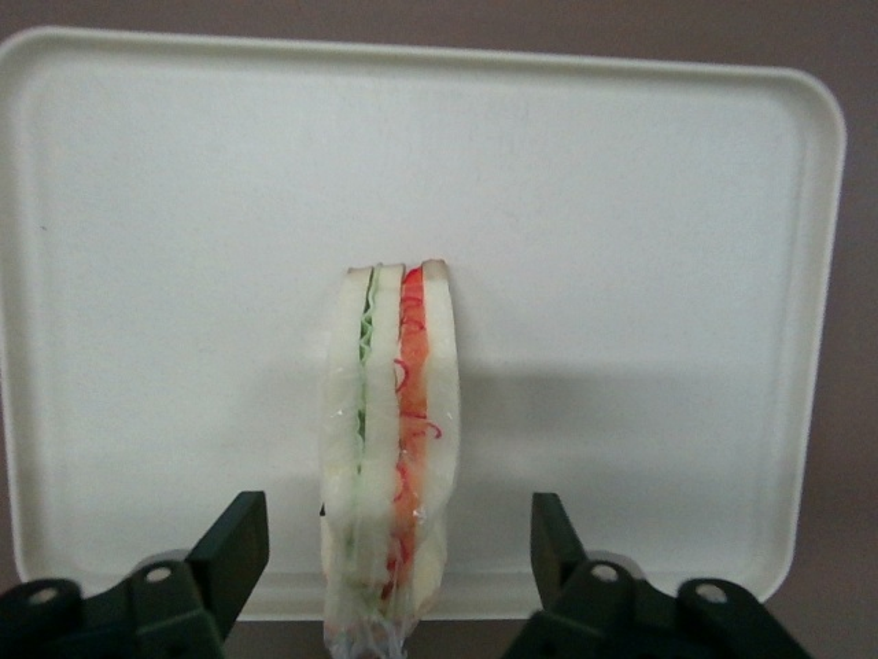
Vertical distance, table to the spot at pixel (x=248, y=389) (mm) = 0
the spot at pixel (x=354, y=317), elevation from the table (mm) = 27
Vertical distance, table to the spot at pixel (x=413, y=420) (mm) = 65
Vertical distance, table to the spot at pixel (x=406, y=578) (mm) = 101
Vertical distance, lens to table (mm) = 246
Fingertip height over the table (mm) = 91
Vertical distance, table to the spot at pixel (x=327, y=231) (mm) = 0
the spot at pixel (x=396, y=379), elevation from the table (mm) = 53
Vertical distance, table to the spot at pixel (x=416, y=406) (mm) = 60
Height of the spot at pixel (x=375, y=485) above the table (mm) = 84
